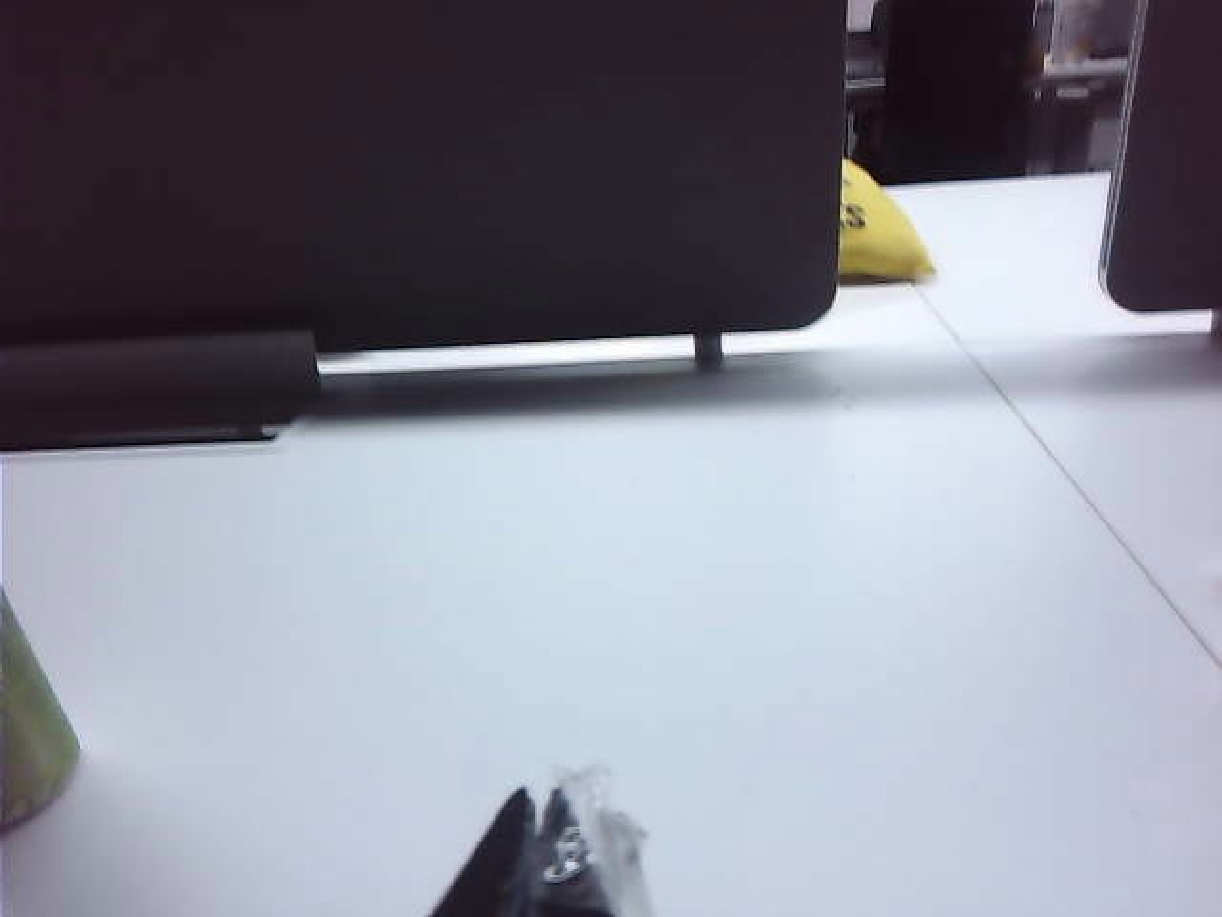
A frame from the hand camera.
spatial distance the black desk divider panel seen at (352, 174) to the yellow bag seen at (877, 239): 52 centimetres
